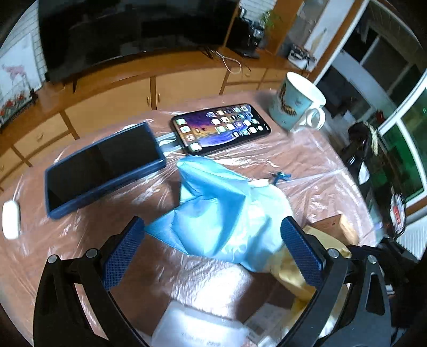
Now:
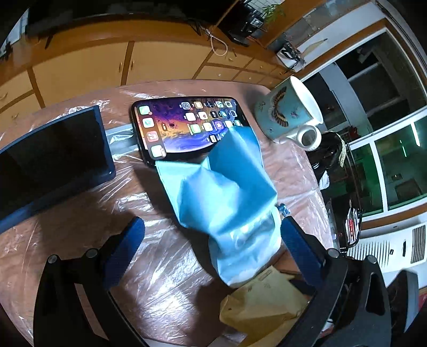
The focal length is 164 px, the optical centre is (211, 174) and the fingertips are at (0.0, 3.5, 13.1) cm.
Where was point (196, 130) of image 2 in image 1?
[222, 130]
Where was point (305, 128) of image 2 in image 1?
[311, 112]
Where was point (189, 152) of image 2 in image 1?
[219, 145]
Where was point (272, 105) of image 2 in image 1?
[279, 101]
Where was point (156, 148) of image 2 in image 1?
[194, 145]
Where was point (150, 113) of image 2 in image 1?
[185, 123]
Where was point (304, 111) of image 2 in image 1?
[304, 98]
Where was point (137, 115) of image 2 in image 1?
[176, 125]
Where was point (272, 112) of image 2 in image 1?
[281, 106]
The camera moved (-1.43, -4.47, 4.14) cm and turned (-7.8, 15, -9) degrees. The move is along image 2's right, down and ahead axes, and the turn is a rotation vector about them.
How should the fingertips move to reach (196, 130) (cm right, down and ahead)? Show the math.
Same point in image 1: (222, 130)
Lens distortion: small
With the camera's turn undone = (222, 130) rotated by (7.8, -15, 9) degrees = (187, 103)
Shift in y = 103 - 130 = -27 px
Pixels from centre = 103 - 174 = -71 px
Depth = (focal length * move down - pixels from centre * move ahead) / shift = (164 * (-4.47) - (-71) * 4.14) / (-27) = (-733.08 - (-293.94)) / (-27) = -439.14 / (-27) = 16.3 cm
Right of the camera = (x - centre x) * depth / focal length = (196 - 211) * 16.3 / 164 = -1.5 cm
Down from the camera = (y - centre y) * depth / focal length = (130 - 174) * 16.3 / 164 = -4.4 cm
Offset = (right, down, depth) - fingertips = (-1.5, -4.4, 16.3) - (0.0, 3.5, 13.1) = (-1.5, -7.9, 3.2) cm
Between the fingers? no
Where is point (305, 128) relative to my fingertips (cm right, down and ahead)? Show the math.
Same point in image 1: (311, 112)
Lens distortion: too large to triangulate
Depth by eye ≈ 18.9 cm
Right of the camera ≈ 12.7 cm
Down from the camera ≈ -6.2 cm
Offset = (right, down, depth) - fingertips = (12.7, -6.2, 18.9) - (0.0, 3.5, 13.1) = (12.7, -9.7, 5.8) cm
Between the fingers? no
